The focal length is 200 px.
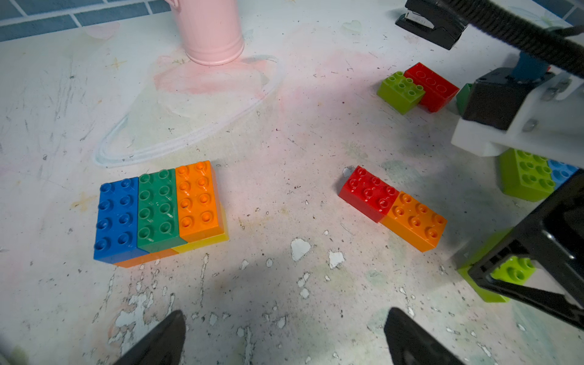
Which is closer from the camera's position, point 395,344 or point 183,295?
point 395,344

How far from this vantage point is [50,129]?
0.841ft

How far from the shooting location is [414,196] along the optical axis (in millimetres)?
222

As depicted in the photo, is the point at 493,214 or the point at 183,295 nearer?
the point at 183,295

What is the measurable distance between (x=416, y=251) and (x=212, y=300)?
0.194 meters

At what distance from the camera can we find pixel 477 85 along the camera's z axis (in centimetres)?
12.4

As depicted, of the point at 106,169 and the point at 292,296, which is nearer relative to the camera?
the point at 292,296

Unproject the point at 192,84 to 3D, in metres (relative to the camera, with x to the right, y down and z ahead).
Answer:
(-0.132, -0.146, 0.289)

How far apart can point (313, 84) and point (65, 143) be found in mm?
322

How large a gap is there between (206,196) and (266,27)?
0.319 m

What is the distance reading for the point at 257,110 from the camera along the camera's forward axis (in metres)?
0.270

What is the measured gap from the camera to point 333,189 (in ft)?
0.736

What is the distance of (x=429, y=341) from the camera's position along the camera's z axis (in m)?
0.070

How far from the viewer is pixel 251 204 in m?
0.216

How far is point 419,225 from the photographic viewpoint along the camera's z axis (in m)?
0.185

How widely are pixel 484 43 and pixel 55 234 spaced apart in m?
0.635

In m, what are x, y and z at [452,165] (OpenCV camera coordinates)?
(0.196, -0.032, 0.240)
